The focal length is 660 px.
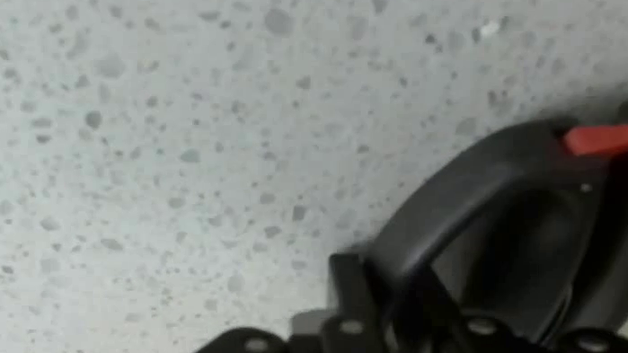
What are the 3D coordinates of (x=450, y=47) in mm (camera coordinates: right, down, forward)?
(27, -25, 136)

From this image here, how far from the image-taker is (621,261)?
0.15 meters

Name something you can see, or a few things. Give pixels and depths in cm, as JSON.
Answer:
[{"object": "scissors", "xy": [465, 177], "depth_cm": 14.8}]

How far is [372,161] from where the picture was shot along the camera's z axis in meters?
0.15

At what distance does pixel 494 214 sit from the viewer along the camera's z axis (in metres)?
0.16

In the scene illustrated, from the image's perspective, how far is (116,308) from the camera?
6.48 inches

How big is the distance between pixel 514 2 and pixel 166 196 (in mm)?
81

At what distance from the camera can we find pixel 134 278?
15.9cm

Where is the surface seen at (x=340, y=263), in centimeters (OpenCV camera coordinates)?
(0.6, 2.1, 15.9)

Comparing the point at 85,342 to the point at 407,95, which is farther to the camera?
the point at 85,342

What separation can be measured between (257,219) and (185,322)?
0.134ft

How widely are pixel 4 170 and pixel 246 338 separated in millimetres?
62

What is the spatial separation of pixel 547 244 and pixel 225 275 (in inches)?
3.02

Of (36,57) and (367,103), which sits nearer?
(36,57)

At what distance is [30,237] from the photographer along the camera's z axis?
0.14m

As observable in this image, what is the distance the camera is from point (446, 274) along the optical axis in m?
0.17

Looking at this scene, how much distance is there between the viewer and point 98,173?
13.7 cm

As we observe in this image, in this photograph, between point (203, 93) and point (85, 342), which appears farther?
point (85, 342)
